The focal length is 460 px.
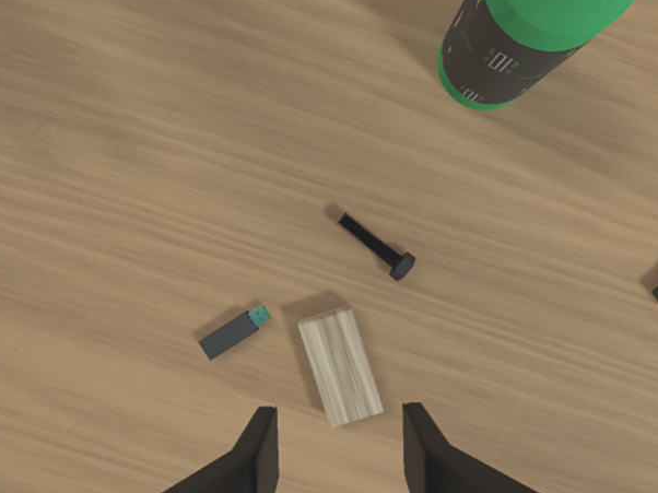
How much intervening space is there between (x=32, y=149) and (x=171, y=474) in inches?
10.15

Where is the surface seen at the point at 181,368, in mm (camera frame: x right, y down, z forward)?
(-107, 90, 335)

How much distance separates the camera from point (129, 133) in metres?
0.333

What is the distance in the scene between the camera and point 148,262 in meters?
0.334

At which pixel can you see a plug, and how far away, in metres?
[234,331], 0.324 metres

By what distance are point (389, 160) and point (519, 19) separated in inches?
5.32

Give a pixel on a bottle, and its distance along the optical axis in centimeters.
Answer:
(520,37), 22.1 centimeters

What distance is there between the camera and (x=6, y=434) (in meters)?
0.338

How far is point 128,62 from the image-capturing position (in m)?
0.332

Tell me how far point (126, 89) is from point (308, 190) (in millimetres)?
151

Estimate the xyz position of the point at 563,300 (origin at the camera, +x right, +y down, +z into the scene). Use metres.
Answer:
(0.171, 0.039, 0.329)

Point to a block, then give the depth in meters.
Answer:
[340, 366], 0.312 meters

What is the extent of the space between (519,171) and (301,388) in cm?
22.5

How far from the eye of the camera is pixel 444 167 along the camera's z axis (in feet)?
1.081

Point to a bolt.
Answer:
[379,248]

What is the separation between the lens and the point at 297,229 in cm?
33.2

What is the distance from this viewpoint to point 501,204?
0.329 metres

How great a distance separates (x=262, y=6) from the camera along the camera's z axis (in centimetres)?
33.0
